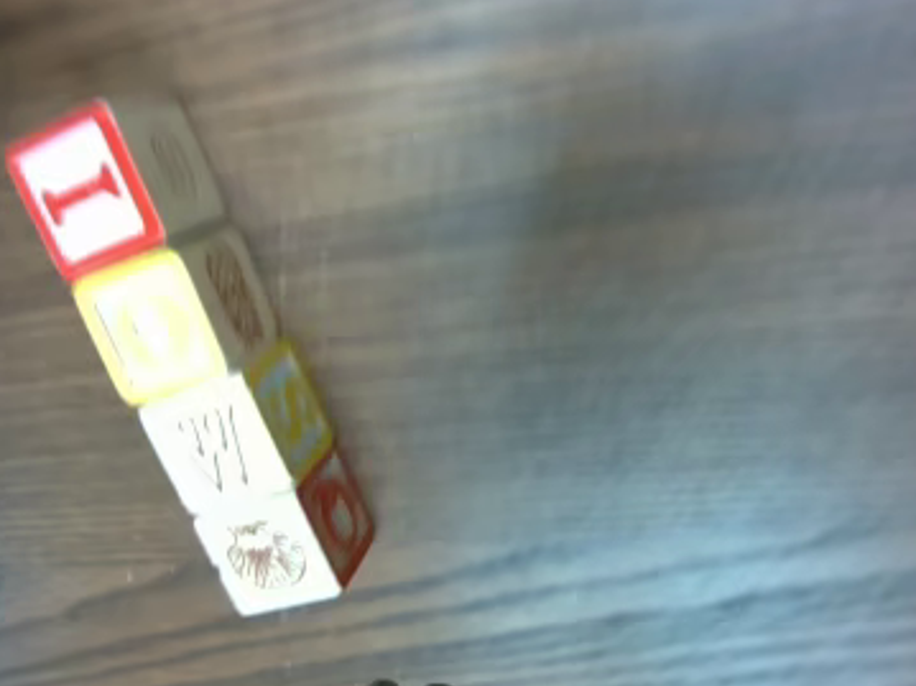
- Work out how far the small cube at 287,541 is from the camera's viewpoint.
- Approx. 196 millimeters
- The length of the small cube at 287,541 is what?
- Approx. 40 millimeters
